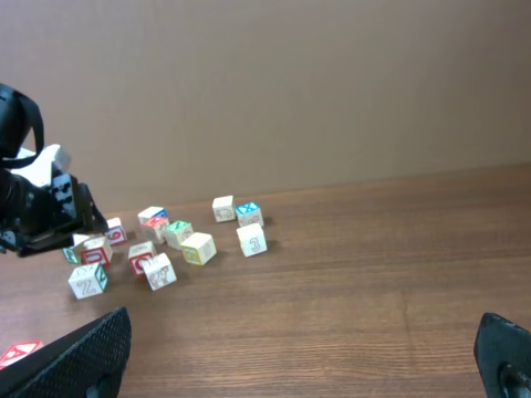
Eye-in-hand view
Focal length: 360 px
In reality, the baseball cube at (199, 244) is 4.6 cm wide.
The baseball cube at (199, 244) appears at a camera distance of 46.3 cm.
